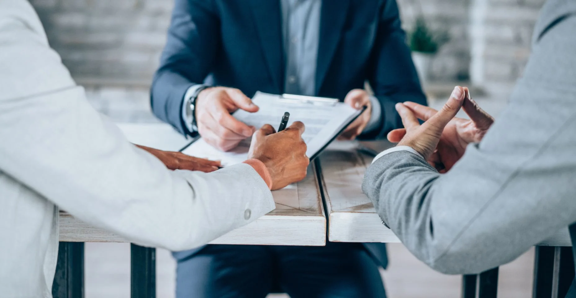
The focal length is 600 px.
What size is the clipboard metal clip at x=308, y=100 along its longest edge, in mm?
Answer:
98 millimetres
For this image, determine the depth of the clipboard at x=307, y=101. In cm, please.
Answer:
101.3 centimetres
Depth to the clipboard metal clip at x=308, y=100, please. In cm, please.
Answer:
101.6 centimetres
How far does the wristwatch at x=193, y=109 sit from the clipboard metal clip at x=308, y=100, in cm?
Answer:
20.3 centimetres
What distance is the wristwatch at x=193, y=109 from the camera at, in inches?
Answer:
41.2 inches
